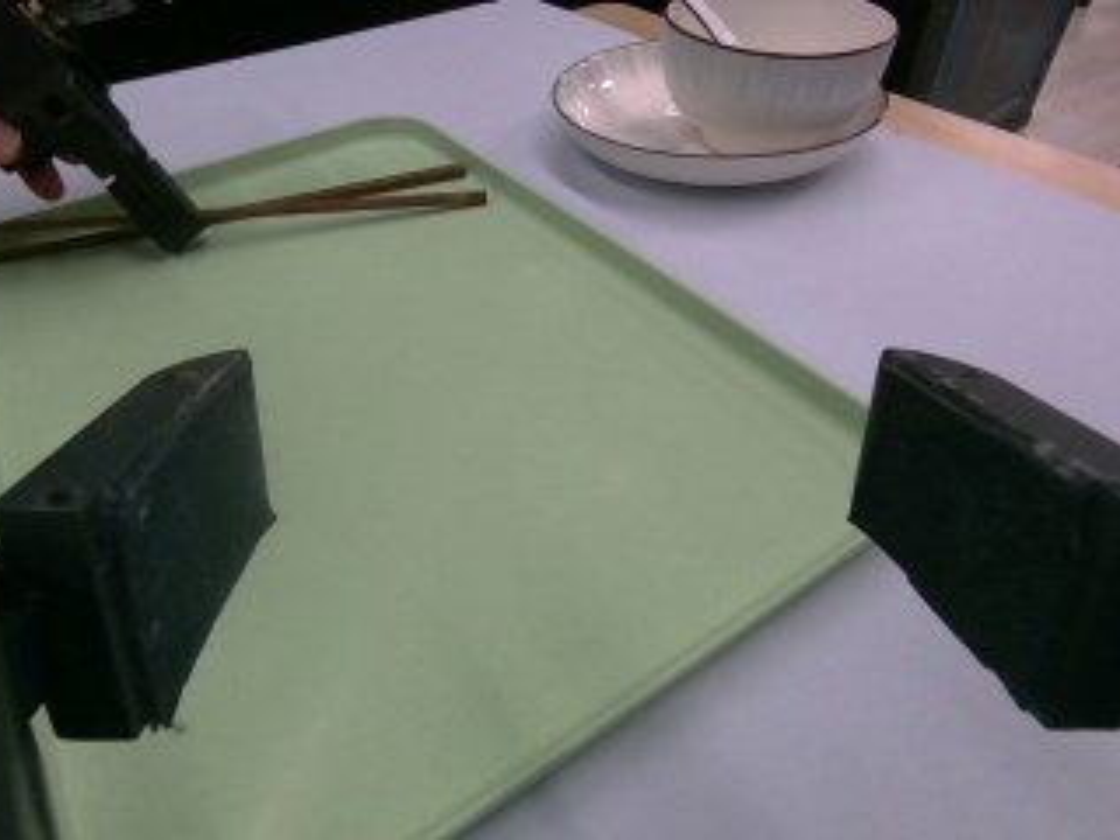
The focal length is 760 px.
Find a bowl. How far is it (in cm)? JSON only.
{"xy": [775, 89], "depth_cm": 35.9}
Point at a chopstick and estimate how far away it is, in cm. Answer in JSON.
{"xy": [358, 197], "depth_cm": 39.8}
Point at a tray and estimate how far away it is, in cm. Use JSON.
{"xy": [561, 460], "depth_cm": 25.8}
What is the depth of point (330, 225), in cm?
38.7
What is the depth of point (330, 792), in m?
0.181
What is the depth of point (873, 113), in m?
0.385
